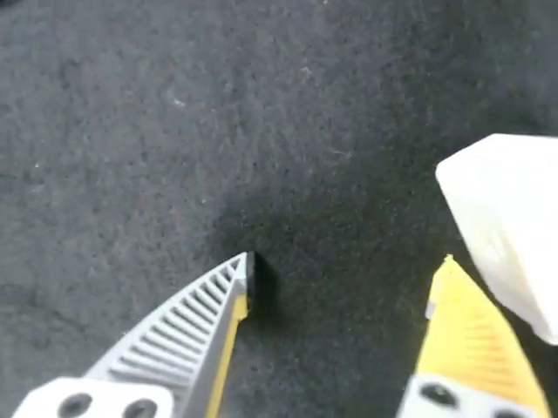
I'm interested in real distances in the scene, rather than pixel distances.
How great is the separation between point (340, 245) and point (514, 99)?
72mm

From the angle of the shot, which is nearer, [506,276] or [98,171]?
[506,276]

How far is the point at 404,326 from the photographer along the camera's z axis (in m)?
0.133

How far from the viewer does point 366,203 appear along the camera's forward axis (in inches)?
5.11

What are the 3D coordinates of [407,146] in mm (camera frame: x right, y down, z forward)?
(44, -19, 129)

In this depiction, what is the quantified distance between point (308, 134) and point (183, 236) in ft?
0.174

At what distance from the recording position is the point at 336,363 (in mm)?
135

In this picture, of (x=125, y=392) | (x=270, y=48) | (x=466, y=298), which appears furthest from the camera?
(x=270, y=48)

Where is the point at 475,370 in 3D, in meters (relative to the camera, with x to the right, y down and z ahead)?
(0.042, 0.034, 0.081)

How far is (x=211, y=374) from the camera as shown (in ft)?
0.295

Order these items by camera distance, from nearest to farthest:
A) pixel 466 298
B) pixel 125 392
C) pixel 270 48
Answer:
pixel 125 392
pixel 466 298
pixel 270 48

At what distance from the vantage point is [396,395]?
0.135 metres

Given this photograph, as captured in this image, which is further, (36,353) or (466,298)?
(36,353)

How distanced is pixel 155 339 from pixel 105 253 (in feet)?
0.169

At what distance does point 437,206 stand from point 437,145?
0.065 ft

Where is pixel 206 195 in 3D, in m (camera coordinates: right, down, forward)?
(-0.022, -0.004, 0.131)

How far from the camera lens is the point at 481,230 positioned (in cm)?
10.7

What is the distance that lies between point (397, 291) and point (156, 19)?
4.63 inches

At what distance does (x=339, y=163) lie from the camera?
0.128 metres

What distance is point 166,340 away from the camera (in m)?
0.092

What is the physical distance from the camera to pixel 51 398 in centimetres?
7.3

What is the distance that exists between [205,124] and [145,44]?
0.102ft

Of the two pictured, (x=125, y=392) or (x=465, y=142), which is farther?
(x=465, y=142)
